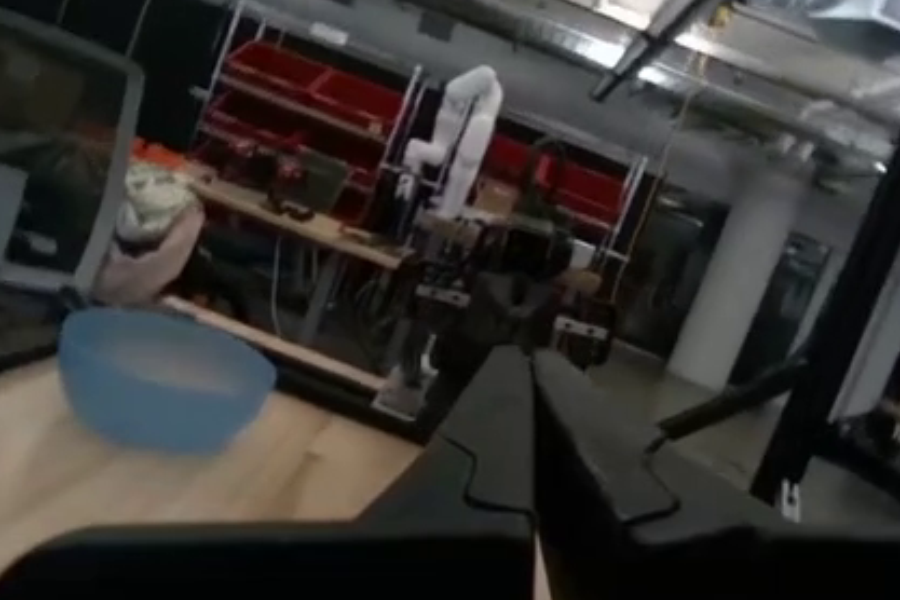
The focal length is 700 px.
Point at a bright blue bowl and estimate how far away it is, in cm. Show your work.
Location: (171, 400)
Edge pixels: (60, 364), (264, 398)
Size in the image = √((264 − 60)² + (398 − 364)²) = 207 px
Real size ≈ 15.1 cm
Distance = focal length × real size / size in the image = 700 × 15.1 / 207 = 51.1 cm
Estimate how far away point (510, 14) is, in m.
4.55
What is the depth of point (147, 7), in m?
3.76
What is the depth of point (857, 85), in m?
4.00
